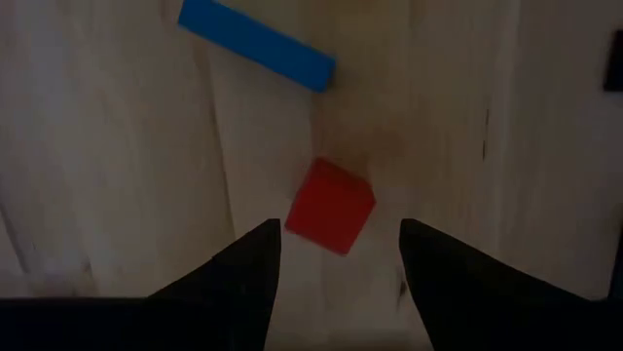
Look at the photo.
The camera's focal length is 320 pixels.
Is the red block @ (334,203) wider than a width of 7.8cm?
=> no
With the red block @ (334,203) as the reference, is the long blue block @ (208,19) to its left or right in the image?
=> left
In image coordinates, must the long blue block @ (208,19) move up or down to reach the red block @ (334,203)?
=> down
